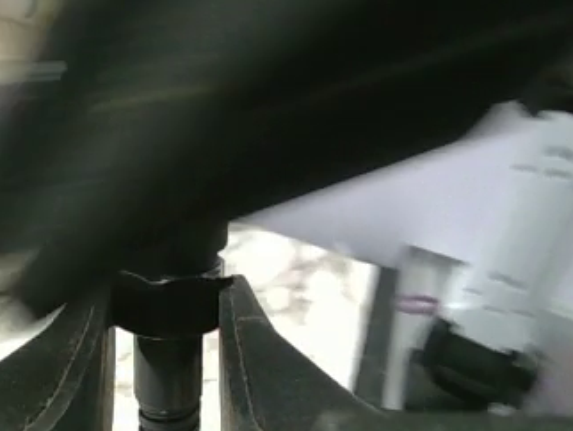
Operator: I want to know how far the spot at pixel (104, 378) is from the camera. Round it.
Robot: 5 in.
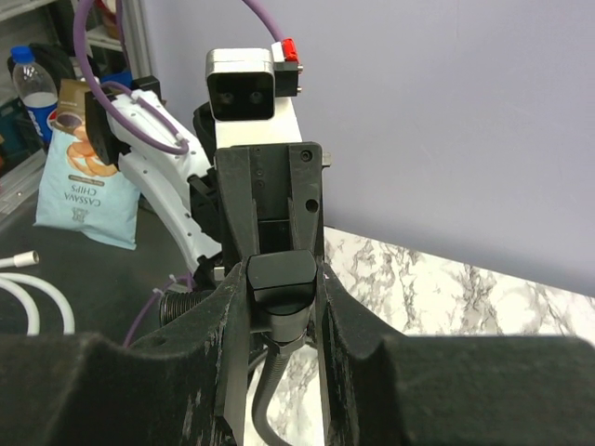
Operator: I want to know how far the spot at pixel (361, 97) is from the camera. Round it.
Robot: 23 in.
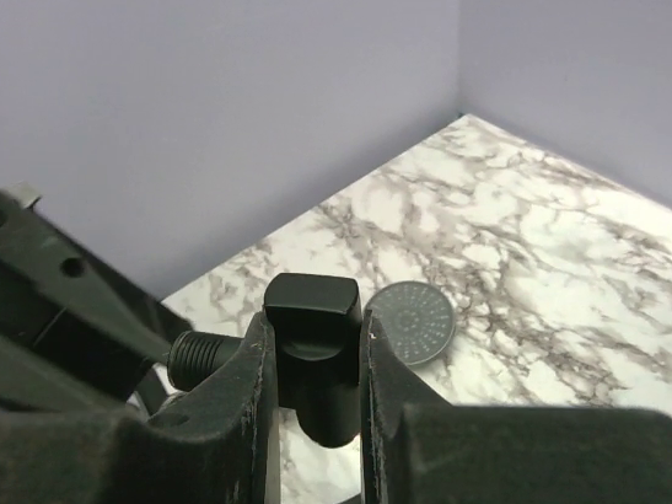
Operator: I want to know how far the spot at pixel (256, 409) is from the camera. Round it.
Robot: 3 in.
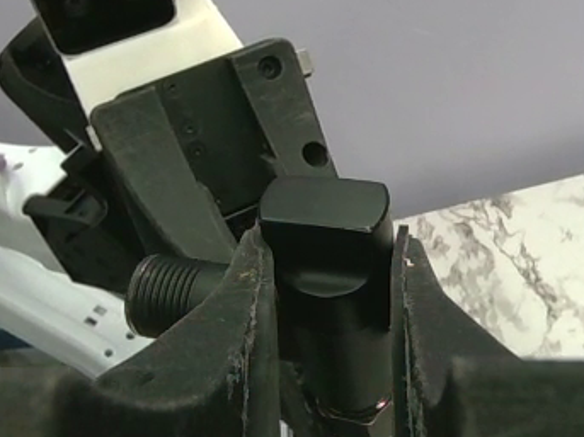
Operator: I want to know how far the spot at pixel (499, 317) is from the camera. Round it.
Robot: 25 in.
